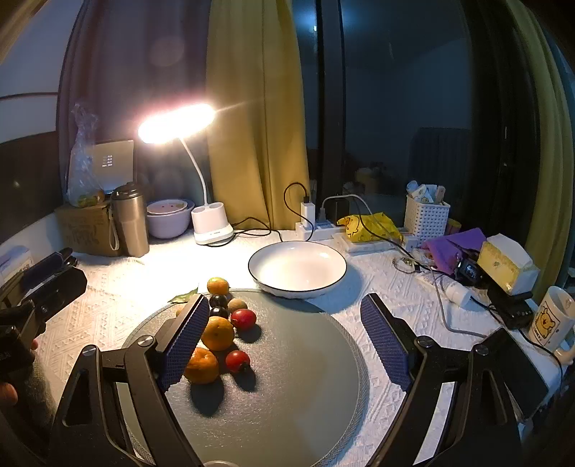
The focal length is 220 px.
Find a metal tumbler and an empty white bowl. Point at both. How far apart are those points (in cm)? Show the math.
Metal tumbler: at (129, 223), depth ~ 40.6 cm
Empty white bowl: at (297, 266), depth ~ 43.1 cm
Gap in the image plane ~ 38.1 cm
Depth gap = 43.1 - 40.6 = 2.5 cm
Total distance = sqrt(gap in the image plane**2 + depth gap**2) = sqrt(38.1**2 + 2.5**2) = 38.2 cm
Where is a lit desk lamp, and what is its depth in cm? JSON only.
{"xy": [176, 124], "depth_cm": 36.4}
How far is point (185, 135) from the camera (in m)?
0.403
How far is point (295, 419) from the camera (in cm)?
16.2
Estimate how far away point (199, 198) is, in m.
0.566
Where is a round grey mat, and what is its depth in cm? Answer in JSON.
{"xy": [295, 377], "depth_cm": 21.2}
